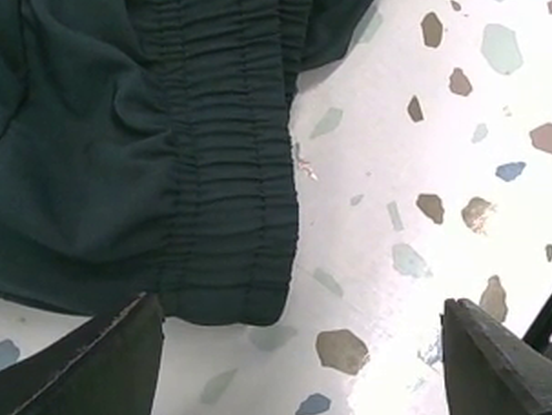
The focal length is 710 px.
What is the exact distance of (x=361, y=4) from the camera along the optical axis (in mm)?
252

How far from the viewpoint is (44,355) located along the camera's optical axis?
0.110m

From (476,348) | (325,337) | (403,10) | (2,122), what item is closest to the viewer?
(476,348)

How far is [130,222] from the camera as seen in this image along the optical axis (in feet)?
0.606

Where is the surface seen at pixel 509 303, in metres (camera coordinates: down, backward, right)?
(0.034, -0.248, 0.083)

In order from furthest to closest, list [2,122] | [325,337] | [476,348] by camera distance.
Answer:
1. [325,337]
2. [2,122]
3. [476,348]

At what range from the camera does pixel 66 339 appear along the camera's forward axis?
0.386ft

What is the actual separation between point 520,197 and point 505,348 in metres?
0.158

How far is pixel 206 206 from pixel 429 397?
107mm

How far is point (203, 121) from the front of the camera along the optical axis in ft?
0.687

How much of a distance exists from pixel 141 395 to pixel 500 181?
0.549 feet

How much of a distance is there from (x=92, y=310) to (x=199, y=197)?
0.042m

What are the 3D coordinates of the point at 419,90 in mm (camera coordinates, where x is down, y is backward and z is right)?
(-44, -260, 54)

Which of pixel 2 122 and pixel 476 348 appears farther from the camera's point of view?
pixel 2 122

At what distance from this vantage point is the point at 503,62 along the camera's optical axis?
0.263 meters

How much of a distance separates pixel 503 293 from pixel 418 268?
0.032 metres

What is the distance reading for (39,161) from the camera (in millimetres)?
192

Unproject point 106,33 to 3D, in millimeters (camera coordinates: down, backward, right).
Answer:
(-50, -210, -49)

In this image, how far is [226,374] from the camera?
0.241 meters

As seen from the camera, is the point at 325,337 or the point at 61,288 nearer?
the point at 61,288

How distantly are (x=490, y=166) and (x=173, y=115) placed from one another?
0.392 ft

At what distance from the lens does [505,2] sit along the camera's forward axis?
0.267m
